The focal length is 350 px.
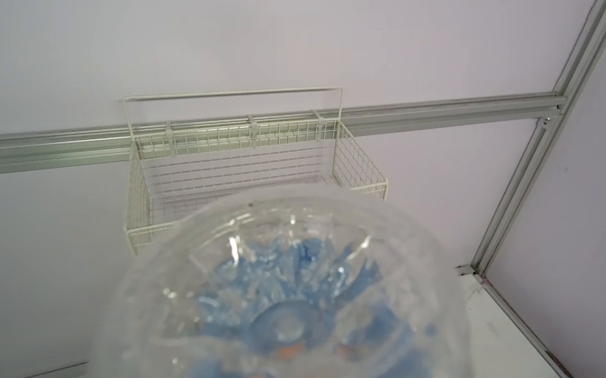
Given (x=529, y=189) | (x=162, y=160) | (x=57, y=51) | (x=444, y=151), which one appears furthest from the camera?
(x=529, y=189)

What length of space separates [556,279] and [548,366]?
0.16 meters

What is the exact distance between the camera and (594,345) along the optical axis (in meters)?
0.62

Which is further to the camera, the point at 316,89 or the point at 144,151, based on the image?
the point at 316,89

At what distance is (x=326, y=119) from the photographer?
1.600 ft

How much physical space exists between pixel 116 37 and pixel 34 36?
72mm

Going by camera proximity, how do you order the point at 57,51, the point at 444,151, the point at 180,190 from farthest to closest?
1. the point at 444,151
2. the point at 180,190
3. the point at 57,51

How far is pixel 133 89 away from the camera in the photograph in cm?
41.1

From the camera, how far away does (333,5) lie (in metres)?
0.43

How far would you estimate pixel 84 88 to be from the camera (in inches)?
15.52

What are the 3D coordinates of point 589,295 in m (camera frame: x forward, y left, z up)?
(0.621, -0.531, -0.185)

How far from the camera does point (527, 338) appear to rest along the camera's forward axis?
2.317 ft

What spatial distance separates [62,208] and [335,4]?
1.376 feet

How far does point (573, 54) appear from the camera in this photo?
59.1cm

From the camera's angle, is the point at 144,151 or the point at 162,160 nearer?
the point at 144,151

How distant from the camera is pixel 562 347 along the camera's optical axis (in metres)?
0.68

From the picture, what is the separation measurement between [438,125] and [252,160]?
30.1 cm

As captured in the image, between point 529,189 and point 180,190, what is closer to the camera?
point 180,190

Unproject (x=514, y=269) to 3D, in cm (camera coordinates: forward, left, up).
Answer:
(77.1, -48.2, -17.3)

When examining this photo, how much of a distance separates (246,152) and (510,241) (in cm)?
63.7

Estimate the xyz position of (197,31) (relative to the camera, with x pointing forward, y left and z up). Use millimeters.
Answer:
(400, 115, 159)

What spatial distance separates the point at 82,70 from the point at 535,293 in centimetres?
87.1

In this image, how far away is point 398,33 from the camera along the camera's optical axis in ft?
1.56
